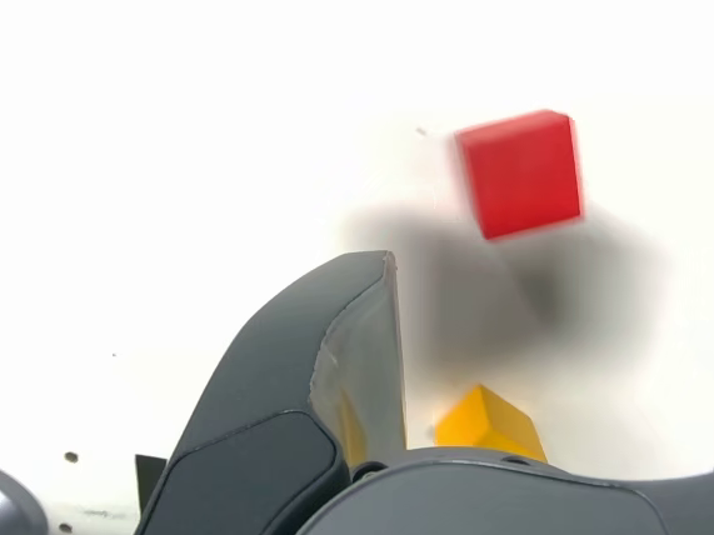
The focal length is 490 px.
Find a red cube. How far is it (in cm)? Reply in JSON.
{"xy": [519, 159], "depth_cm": 17.7}
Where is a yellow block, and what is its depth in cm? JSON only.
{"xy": [483, 421], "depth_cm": 24.5}
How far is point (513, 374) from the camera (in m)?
0.267
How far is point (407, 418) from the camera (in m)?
0.281
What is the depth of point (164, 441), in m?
0.296
